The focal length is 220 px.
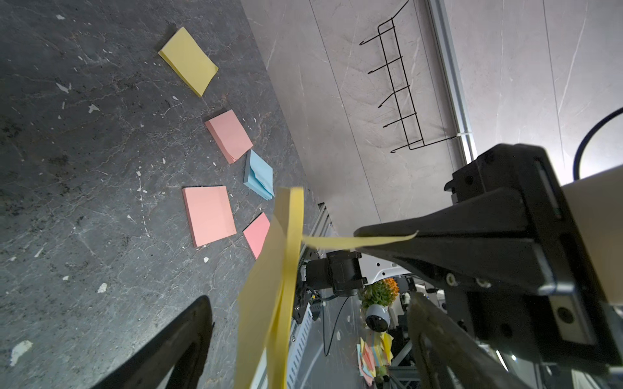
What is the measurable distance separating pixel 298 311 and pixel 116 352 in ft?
1.02

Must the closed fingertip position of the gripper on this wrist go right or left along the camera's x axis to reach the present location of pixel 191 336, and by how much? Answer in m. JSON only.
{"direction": "left", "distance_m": 0.048}

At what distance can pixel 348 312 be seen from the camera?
0.72 meters

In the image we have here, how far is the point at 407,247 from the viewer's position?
108 millimetres

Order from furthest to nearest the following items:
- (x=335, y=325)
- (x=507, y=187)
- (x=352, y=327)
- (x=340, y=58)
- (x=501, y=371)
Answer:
(x=352, y=327), (x=340, y=58), (x=335, y=325), (x=507, y=187), (x=501, y=371)

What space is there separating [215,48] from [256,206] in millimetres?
316

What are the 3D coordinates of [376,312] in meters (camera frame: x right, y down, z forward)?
(0.245, 0.441, 0.806)

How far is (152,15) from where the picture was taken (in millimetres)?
322

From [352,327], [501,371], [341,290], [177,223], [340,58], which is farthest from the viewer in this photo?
[352,327]

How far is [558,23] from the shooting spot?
501mm

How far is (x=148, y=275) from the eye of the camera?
0.740 feet

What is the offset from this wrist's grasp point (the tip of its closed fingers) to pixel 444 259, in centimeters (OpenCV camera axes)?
(6.2, -1.9, 0.5)

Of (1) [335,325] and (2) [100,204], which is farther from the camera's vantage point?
(1) [335,325]

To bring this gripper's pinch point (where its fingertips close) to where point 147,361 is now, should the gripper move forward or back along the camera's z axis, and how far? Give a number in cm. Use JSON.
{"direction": "back", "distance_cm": 2.9}

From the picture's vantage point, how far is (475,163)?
13.8cm

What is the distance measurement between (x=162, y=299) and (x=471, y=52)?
0.79 meters

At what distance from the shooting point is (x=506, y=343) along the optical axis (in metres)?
0.11

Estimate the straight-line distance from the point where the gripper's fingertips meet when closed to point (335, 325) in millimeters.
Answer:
595

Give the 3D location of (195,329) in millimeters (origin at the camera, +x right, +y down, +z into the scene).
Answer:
(-47, 55, 88)

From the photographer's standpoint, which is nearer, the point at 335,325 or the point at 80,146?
the point at 80,146

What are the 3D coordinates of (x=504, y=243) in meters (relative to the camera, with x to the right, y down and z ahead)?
(0.084, 0.024, 0.094)

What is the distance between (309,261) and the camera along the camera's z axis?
52.9 centimetres

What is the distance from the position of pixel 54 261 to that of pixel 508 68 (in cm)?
86.2

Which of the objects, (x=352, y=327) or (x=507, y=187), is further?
(x=352, y=327)

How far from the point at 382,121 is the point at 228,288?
23.03 inches

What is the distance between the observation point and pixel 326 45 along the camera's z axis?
0.65 metres

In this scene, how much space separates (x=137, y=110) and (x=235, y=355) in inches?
12.60
